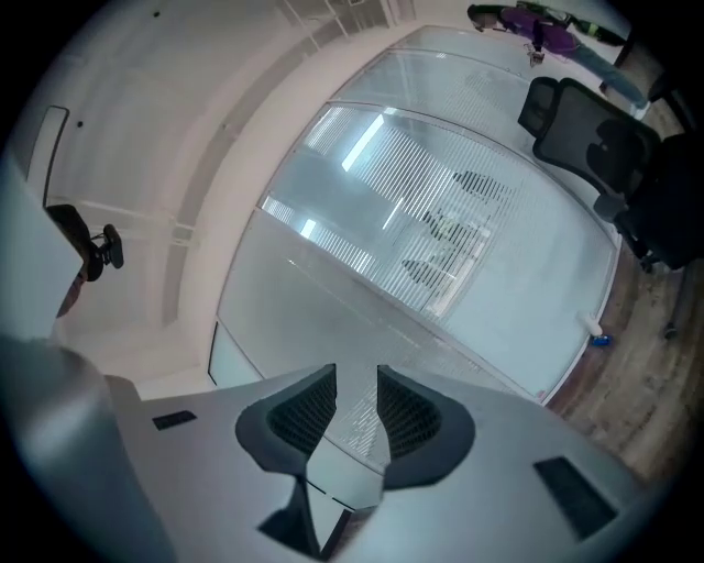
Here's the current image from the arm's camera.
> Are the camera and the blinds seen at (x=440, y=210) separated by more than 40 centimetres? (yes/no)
Yes
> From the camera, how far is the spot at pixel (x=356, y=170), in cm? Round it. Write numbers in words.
Eighty-four centimetres
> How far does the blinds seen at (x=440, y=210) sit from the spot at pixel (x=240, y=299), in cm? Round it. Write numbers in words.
One hundred forty-seven centimetres
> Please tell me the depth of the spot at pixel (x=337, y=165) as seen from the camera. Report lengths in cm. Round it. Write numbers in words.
Eighty-nine centimetres
